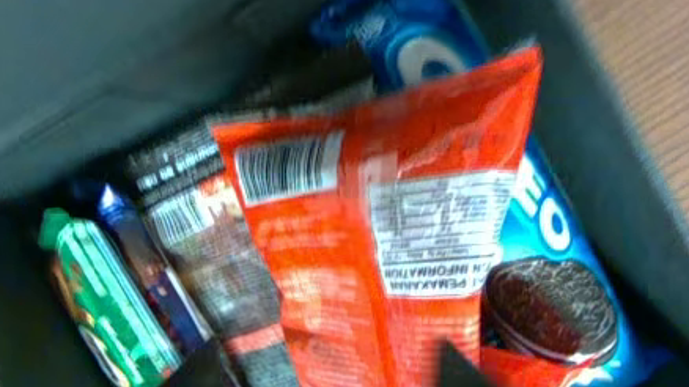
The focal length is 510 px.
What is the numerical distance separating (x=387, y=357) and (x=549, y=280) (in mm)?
64

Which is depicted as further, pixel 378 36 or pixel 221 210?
pixel 221 210

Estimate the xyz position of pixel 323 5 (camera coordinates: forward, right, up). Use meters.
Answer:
(0.171, -0.007, 0.064)

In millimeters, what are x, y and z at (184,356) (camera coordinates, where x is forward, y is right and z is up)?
(194, -61, -62)

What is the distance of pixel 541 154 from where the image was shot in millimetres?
187

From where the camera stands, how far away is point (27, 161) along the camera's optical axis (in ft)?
0.502

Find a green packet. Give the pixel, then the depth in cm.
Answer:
(109, 307), 17.8 cm

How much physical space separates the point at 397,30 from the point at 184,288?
0.132 metres

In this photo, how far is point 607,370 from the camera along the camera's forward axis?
0.586 feet

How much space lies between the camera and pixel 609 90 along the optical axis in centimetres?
13.4

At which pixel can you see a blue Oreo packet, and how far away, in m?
(557,252), 0.175 m

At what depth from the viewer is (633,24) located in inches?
8.15

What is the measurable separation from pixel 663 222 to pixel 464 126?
2.41 inches

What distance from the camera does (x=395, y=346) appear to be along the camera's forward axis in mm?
149

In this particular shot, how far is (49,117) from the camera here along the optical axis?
0.135m

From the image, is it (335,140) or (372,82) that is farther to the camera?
(372,82)

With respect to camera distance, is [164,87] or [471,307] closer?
[471,307]

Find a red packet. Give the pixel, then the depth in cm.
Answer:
(384, 243), 14.5 cm

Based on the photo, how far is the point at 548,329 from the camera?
177 millimetres

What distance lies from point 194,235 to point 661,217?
0.158 meters
